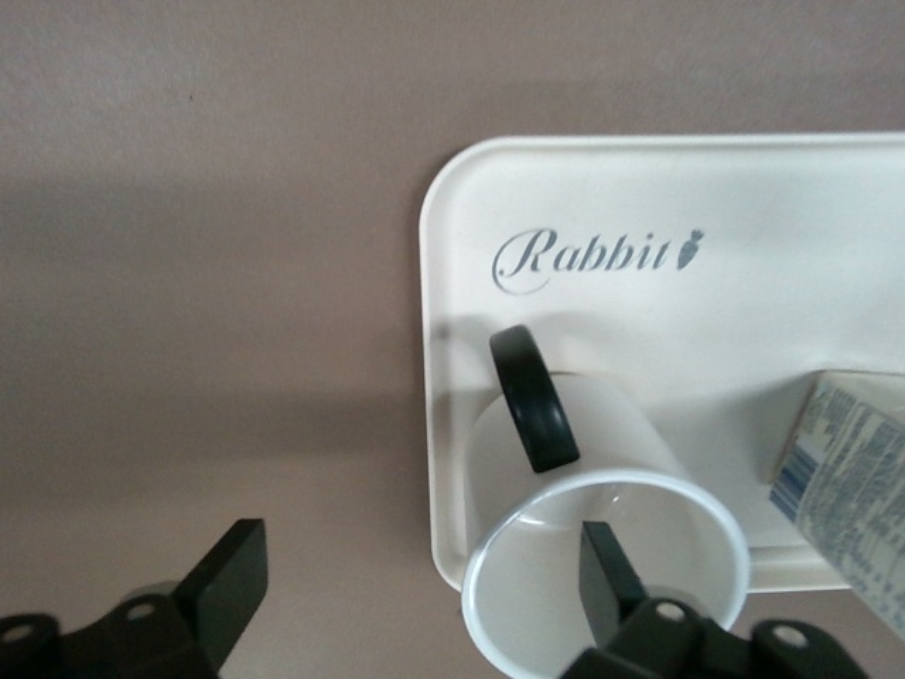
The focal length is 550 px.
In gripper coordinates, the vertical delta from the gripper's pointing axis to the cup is 2.3 centimetres up.
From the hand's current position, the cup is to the right.
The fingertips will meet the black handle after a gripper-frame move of 3.4 centimetres right, 4.5 centimetres up and 1.1 centimetres forward.
